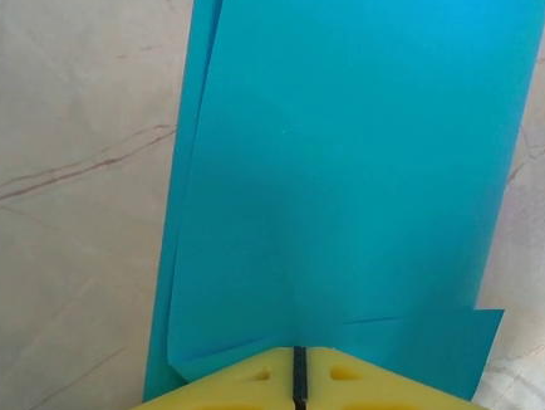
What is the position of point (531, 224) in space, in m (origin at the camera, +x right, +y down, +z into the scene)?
(0.080, 0.006, 0.148)

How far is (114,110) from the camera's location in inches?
2.45

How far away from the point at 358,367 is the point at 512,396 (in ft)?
0.420

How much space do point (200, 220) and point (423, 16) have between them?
0.193 ft

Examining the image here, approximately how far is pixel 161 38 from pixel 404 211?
64mm

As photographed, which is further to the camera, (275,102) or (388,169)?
(388,169)

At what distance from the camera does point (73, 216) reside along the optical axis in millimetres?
63

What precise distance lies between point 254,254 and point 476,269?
3.00 inches

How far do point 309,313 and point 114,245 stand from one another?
42 mm

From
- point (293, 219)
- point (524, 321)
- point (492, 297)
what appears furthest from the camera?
point (524, 321)

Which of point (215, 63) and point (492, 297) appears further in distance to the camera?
point (492, 297)

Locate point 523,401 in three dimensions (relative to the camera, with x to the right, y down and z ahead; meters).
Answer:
(0.095, 0.074, 0.184)

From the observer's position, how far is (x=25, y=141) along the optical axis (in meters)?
0.057

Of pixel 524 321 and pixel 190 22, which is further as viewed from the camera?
pixel 524 321

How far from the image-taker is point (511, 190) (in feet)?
0.441

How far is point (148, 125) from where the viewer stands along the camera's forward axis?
2.58 inches

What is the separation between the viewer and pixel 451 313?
5.03 inches

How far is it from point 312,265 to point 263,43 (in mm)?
41

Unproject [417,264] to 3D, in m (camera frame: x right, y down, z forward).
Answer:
(0.033, 0.014, 0.112)

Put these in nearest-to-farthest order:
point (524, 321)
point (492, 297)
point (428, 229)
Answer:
point (428, 229) < point (492, 297) < point (524, 321)

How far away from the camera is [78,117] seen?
60 mm

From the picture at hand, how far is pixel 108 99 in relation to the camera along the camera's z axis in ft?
0.201

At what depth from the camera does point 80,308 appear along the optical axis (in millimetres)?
67
